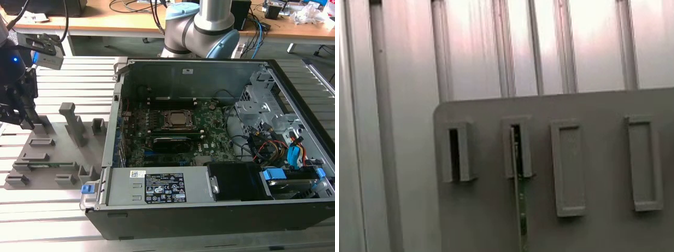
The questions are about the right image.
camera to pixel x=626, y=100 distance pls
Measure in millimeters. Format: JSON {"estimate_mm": 296}
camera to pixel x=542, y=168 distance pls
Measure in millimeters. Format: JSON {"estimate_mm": 296}
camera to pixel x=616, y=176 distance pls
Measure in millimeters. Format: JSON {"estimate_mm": 293}
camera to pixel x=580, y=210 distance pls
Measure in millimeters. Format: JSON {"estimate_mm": 283}
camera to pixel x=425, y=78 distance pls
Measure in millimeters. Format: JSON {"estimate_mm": 314}
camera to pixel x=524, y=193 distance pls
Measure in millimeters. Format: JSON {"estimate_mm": 294}
